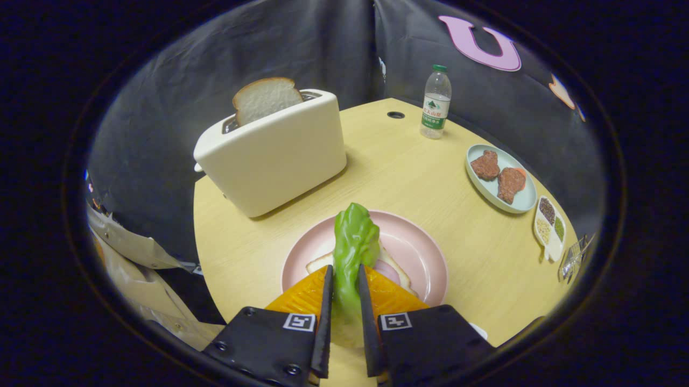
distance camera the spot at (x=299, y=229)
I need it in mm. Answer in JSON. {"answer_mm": 272}
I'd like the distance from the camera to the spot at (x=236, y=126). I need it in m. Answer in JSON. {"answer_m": 0.184}
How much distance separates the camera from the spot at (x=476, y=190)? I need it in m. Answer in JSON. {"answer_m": 0.288}
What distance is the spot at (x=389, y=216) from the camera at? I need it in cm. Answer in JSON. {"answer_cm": 22.7}
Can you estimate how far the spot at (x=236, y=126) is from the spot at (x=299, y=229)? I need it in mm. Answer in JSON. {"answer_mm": 205}
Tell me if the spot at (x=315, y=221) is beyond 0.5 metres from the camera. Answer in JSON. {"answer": false}
